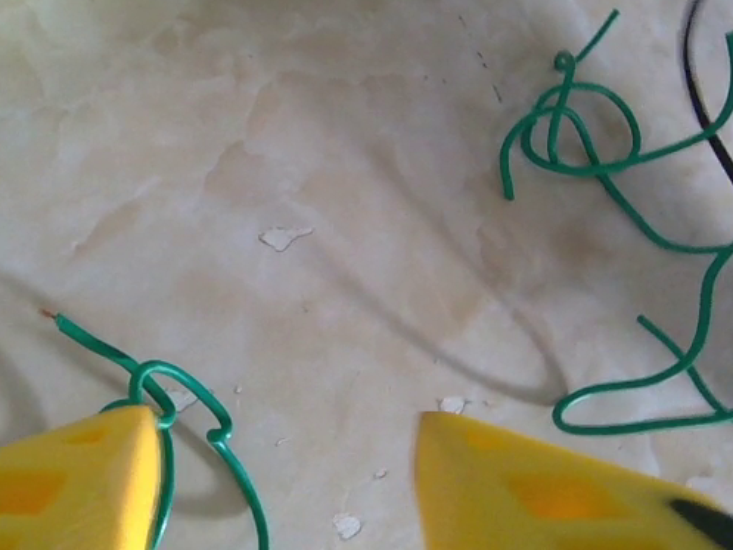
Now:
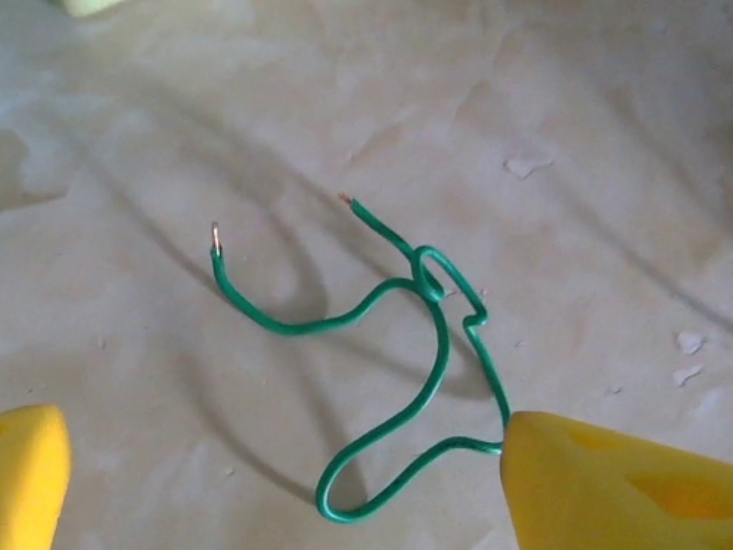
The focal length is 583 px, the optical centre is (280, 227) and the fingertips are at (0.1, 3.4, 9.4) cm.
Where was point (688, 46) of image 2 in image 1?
[446, 94]
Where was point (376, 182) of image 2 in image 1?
[109, 275]
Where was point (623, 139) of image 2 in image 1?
[385, 197]
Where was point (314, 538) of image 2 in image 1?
out of view
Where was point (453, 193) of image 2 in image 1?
[203, 278]
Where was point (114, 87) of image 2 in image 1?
out of view
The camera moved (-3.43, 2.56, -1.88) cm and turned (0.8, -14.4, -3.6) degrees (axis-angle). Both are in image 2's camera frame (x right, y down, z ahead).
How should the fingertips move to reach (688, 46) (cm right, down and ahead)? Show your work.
In image 1: (446, 94)
Lens distortion: too large to triangulate
Estimated depth ≈ 20.9 cm
Right of the camera ≈ 14.8 cm
Down from the camera ≈ -6.6 cm
From the fingertips = (right, down, depth) - fingertips = (14.8, -6.6, 20.9) - (0.1, 3.4, 9.4) = (14.7, -10.0, 11.5) cm
If I closed now, would that point be between the fingertips? no
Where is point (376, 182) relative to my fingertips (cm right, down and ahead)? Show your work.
In image 1: (109, 275)
Lens distortion: small
With the camera's turn undone = (109, 275) rotated by (-0.8, 14.4, 3.6) degrees = (257, 275)
Parallax in x = 257 - 376 = -119 px
Pixels from centre = 257 - 280 = -23 px
Depth = (focal length * move right - pixels from centre * move ahead) / parallax = (583 * (-3.43) - (-23) * (-1.88)) / (-119) = (-1999.69 - 43.24) / (-119) = -2042.93 / (-119) = 17.2 cm
Right of the camera = (x - centre x) * depth / focal length = (376 - 280) * 17.2 / 583 = 2.8 cm
Down from the camera = (y - centre y) * depth / focal length = (182 - 227) * 17.2 / 583 = -1.3 cm
From the fingertips = (right, down, depth) - fingertips = (2.8, -1.3, 17.2) - (0.1, 3.4, 9.4) = (2.7, -4.7, 7.8) cm
If I closed now, would that point be between the fingertips? no
